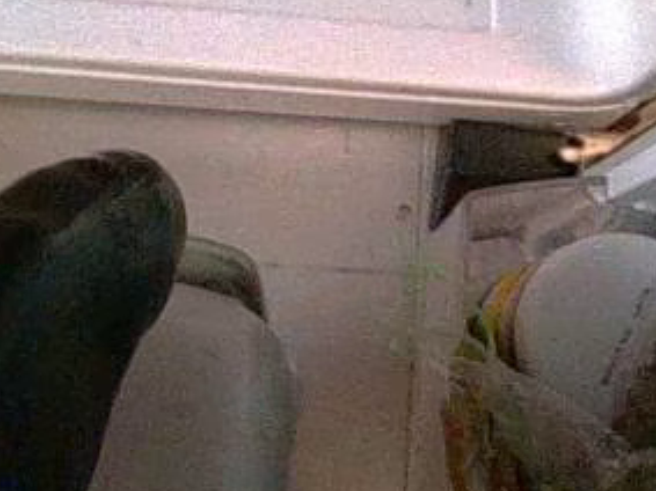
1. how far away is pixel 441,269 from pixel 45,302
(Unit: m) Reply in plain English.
In the real scene, pixel 45,302 and pixel 441,269 are separated by 0.506 metres, point to point.
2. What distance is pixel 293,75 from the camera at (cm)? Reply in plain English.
Pixel 293,75 sits 47.4 centimetres from the camera.
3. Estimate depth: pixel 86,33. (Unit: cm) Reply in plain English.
The z-distance from the camera to pixel 86,33 is 46.3 centimetres.
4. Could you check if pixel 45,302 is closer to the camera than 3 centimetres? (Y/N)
N
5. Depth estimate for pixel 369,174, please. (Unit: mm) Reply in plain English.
In this image, the depth of pixel 369,174 is roughly 565 millimetres.
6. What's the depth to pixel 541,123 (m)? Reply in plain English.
Pixel 541,123 has a depth from the camera of 0.515 metres.
